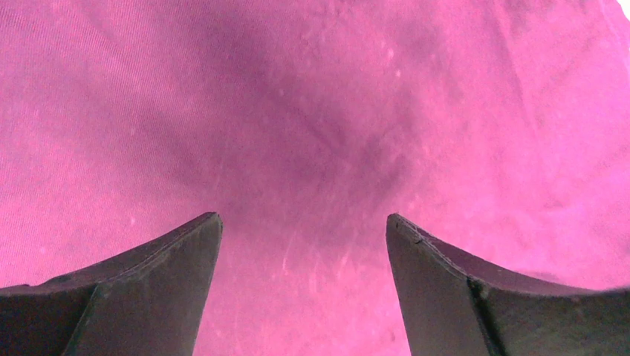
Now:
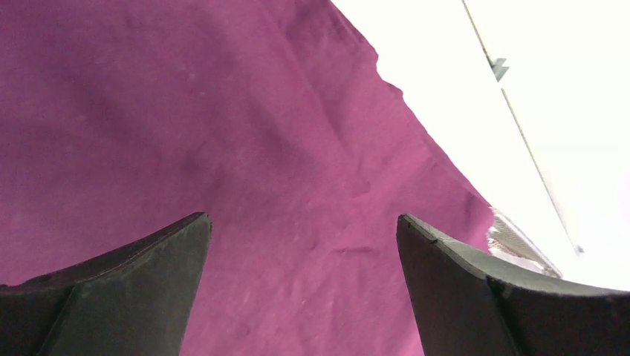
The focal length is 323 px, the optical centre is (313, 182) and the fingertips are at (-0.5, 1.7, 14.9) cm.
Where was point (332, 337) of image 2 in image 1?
out of view
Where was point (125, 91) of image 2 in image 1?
[323, 68]
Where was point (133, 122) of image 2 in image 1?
[324, 100]
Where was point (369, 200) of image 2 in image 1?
[564, 217]
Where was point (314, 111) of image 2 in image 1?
[519, 100]
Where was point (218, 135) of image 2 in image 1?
[406, 121]
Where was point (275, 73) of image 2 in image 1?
[485, 53]
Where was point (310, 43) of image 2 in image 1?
[536, 14]
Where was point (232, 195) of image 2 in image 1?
[407, 189]
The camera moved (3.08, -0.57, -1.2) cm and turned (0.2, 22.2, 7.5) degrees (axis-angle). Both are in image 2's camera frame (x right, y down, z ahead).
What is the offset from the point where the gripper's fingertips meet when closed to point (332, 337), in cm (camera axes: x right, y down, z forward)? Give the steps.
Match in image 1: out of view, so can't triangulate
Depth by eye ≈ 27.6 cm
Right of the camera ≈ 1.7 cm
Down from the camera ≈ 13.4 cm
From the fingertips = (right, down, depth) - fingertips = (1.7, 13.4, 27.6) - (-0.5, 1.7, 14.9) = (2.2, 11.7, 12.7) cm
If I closed now, would that point be between the fingertips? no
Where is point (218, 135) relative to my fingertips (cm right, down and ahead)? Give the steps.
Match in image 1: (406, 121)
Lens distortion: small
Corrected for the turn = (406, 121) rotated by (-0.2, -22.2, -7.5) degrees = (270, 121)
Disparity in x = 270 - 218 = 52 px
Pixels from centre = 270 - 313 = -43 px
Depth = (focal length · move right - pixels from centre · move ahead) / disparity = (323 · 3.08 - (-43) · (-1.2)) / 52 = (994.84 - 51.6) / 52 = 943.24 / 52 = 18.1 cm
Right of the camera = (x - centre x) · depth / focal length = (218 - 313) · 18.1 / 323 = -5.3 cm
Down from the camera = (y - centre y) · depth / focal length = (135 - 182) · 18.1 / 323 = -2.6 cm
From the fingertips = (right, down, depth) - fingertips = (-5.3, -2.6, 18.1) - (-0.5, 1.7, 14.9) = (-4.8, -4.3, 3.2) cm
If I closed now, would that point be between the fingertips? no
